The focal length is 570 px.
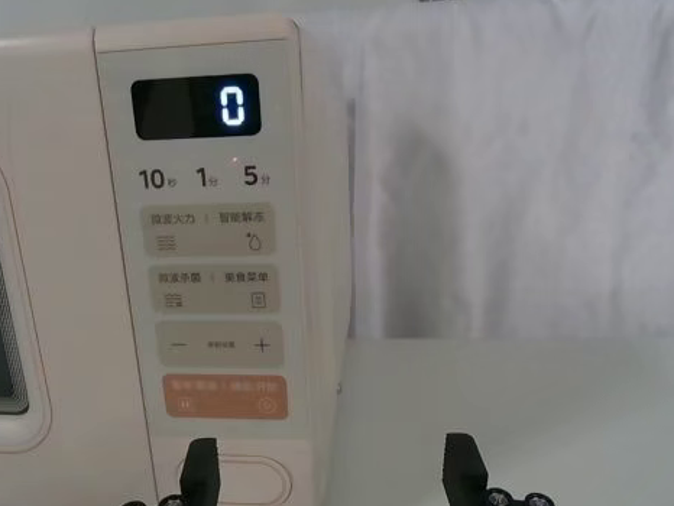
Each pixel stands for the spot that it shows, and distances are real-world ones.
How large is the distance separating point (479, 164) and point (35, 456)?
0.446 metres

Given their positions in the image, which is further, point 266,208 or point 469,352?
point 469,352

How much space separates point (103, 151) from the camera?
0.756ft

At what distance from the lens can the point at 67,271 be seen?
24.7cm

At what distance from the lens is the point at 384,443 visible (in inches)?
14.58

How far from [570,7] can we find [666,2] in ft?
0.259

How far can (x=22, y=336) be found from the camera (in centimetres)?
26.0

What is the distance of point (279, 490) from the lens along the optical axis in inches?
10.67

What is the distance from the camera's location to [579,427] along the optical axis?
386 mm

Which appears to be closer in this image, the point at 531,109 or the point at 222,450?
the point at 222,450

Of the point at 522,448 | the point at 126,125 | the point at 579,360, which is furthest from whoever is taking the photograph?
the point at 579,360

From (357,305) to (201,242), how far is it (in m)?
0.382

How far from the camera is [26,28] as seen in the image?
0.723m

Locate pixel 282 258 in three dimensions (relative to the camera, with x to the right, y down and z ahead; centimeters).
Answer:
(-2.3, 0.2, 23.9)

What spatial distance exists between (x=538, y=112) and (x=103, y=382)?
453 mm

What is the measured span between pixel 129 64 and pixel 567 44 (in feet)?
1.434

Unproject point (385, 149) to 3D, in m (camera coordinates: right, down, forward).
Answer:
(0.046, -0.100, 0.560)

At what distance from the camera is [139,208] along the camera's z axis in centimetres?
23.6

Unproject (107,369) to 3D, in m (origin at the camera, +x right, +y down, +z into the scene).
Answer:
(-0.107, 0.054, 0.259)

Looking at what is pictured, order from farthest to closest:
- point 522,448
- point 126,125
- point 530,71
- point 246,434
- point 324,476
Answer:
point 530,71, point 522,448, point 324,476, point 246,434, point 126,125

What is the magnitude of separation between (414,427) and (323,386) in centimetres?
11.6

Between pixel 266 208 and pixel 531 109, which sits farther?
pixel 531 109

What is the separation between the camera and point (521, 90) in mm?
539
